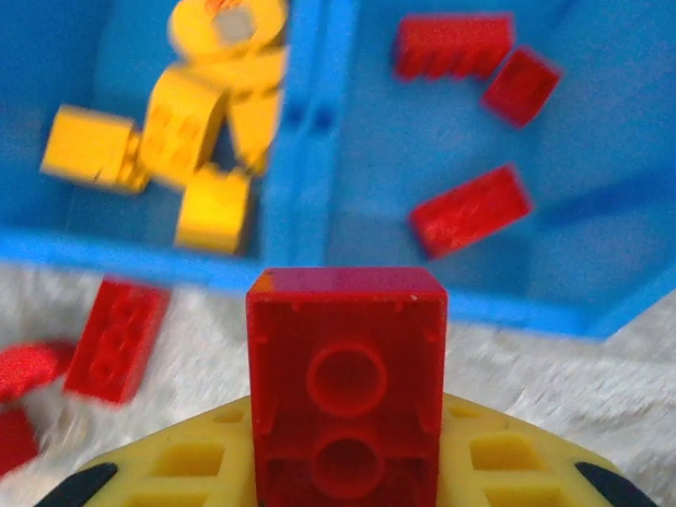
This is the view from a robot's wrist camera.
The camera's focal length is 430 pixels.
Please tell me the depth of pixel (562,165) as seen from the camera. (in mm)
244 millimetres
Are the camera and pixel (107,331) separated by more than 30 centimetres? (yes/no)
no
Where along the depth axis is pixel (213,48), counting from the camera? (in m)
0.228 metres
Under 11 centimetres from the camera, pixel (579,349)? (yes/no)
no
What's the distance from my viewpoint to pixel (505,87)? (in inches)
10.1 inches
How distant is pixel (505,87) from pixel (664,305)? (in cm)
16.9 centimetres
